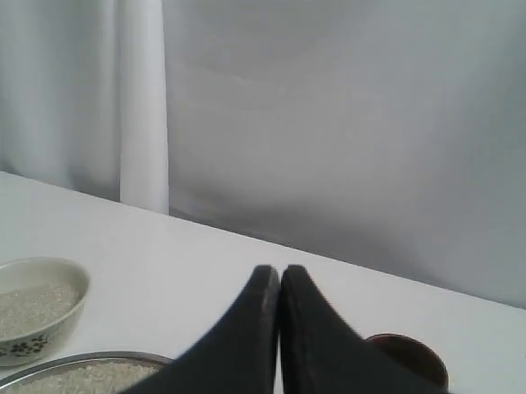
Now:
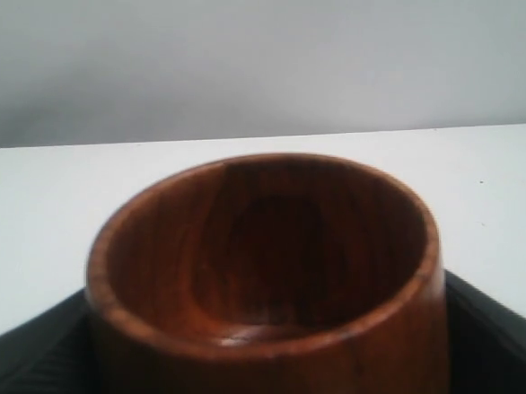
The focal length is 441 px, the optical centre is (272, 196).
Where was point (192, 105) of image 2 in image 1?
[354, 241]
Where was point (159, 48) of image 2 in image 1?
[345, 207]
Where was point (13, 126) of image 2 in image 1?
[248, 222]
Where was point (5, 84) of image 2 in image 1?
[253, 201]
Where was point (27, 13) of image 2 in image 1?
[279, 172]
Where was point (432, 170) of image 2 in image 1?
[490, 338]
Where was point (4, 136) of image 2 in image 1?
[241, 226]
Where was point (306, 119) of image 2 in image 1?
[424, 270]
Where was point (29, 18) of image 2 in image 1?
[279, 175]
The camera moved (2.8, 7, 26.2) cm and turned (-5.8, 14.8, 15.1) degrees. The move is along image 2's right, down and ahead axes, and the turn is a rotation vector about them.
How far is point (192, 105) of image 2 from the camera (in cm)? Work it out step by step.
Same point in image 1: (354, 241)
Lens distortion: small
Without the rotation = (354, 241) rotated by (5.8, -14.8, -15.1) degrees = (243, 188)
Shift in y = 188 - 105 = 83 px
Pixels from centre = 188 - 196 = -8 px
Depth = (focal length × move down - pixels from centre × move ahead) / shift = (441 × 7 - (-8) × 26.2) / 83 = (3087 - (-209.6)) / 83 = 3296.6 / 83 = 39.7 cm
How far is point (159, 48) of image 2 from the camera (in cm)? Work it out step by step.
Same point in image 1: (345, 207)
Lens distortion: small
Without the rotation = (345, 207) rotated by (5.8, -14.8, -15.1) degrees = (226, 158)
Shift in y = 158 - 48 = 110 px
Pixels from centre = 158 - 196 = -38 px
Depth = (focal length × move down - pixels from centre × move ahead) / shift = (441 × 7 - (-38) × 26.2) / 110 = (3087 - (-995.6)) / 110 = 4082.6 / 110 = 37.1 cm
